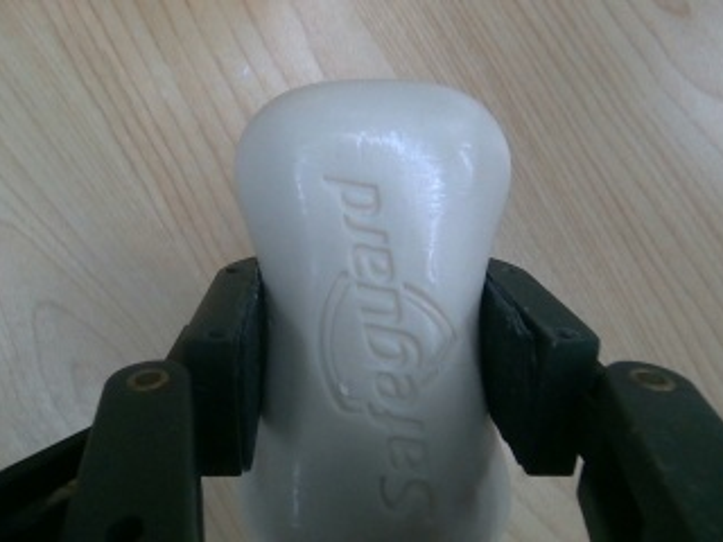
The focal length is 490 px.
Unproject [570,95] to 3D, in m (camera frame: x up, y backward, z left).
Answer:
(0.056, -0.161, -0.067)

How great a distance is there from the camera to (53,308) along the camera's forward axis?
14.1 centimetres

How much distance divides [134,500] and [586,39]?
7.01 inches

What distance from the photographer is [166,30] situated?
0.15 meters

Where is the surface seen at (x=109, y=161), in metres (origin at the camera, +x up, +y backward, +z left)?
(0.033, -0.144, 0.077)

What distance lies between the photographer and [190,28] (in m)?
0.15

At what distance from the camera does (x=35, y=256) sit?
5.54 inches

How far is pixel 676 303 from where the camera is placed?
0.532 ft

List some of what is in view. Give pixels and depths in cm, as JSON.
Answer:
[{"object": "soap", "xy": [371, 306], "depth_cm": 7.4}, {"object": "counter", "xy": [21, 136], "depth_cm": 14.1}]

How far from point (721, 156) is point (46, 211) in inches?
8.41

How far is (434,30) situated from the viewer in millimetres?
157

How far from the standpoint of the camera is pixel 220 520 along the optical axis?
0.14 m

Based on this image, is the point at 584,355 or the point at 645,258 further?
the point at 645,258

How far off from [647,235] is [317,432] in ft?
0.45

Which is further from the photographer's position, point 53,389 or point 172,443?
point 53,389

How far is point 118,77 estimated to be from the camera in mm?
145

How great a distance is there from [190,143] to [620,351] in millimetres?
149

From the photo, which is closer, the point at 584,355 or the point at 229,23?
the point at 584,355
